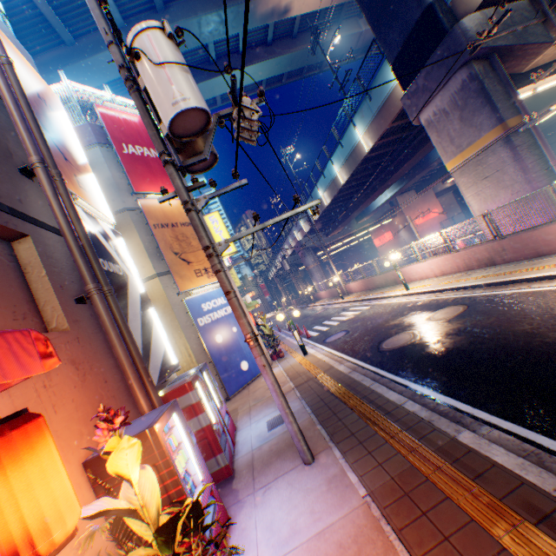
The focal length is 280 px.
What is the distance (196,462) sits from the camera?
13.9 feet

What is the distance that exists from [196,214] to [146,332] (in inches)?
130

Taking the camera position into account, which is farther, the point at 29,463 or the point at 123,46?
the point at 123,46

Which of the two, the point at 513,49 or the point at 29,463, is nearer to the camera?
the point at 29,463

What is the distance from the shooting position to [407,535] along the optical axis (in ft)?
9.54

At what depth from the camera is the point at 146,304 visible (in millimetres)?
7535

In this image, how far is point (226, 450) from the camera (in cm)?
588

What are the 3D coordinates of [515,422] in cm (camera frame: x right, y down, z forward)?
(334, 203, 391)

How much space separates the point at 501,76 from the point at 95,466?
1654 cm

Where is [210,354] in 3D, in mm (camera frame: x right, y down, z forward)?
(-2700, 3083, 11148)

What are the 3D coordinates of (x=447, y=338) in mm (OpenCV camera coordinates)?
(4661, 1657, 7629)

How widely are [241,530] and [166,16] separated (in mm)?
27807

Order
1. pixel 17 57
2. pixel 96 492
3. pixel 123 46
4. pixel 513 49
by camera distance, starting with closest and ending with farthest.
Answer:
pixel 96 492
pixel 123 46
pixel 17 57
pixel 513 49

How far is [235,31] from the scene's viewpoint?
2186cm

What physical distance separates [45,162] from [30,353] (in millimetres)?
4802

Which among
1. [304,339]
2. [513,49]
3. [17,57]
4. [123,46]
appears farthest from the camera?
[304,339]

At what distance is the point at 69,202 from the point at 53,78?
2149cm

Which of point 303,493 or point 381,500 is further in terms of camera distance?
point 303,493

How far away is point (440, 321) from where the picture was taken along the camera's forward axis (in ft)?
29.8

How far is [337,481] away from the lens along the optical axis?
4.11 m

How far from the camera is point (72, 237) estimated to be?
491 centimetres

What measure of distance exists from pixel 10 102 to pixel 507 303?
12.5 meters

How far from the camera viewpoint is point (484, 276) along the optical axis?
1098cm
